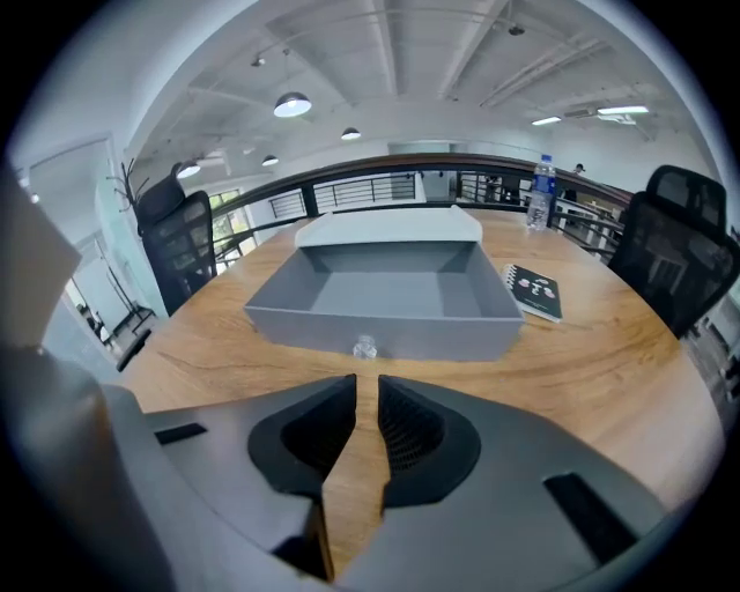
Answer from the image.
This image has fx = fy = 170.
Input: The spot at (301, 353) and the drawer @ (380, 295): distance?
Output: 114 mm
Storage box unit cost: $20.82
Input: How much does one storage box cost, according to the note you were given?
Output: $20.82
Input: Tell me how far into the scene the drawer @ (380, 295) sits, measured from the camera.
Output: 216 mm
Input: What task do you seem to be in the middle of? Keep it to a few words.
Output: Probably picking up a small clear object
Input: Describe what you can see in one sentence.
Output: A gripper reaches over a round wooden table holding an open grey box, a small clear object, a spiral notebook and a water bottle, with black mesh chairs and a bright office around it.
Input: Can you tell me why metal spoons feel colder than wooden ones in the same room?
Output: Metal conducts heat away from your hand faster than wood does.
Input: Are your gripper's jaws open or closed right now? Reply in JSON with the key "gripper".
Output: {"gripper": "open"}
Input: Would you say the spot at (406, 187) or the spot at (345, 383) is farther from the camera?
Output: the spot at (406, 187)
